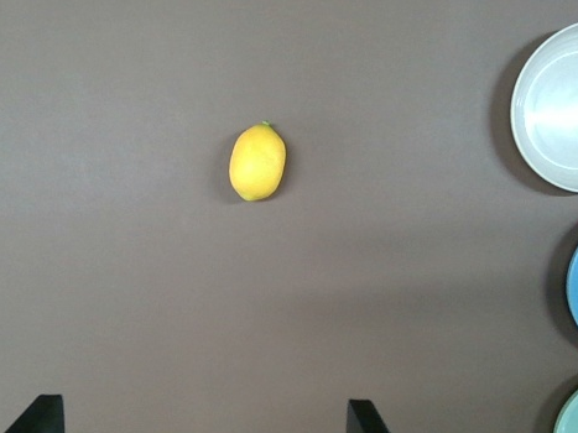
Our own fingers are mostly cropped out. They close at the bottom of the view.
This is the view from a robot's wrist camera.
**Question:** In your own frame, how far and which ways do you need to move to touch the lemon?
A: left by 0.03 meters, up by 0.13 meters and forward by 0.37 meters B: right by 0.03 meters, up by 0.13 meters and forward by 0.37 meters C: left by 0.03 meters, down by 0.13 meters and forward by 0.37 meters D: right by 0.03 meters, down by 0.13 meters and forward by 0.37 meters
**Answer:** B

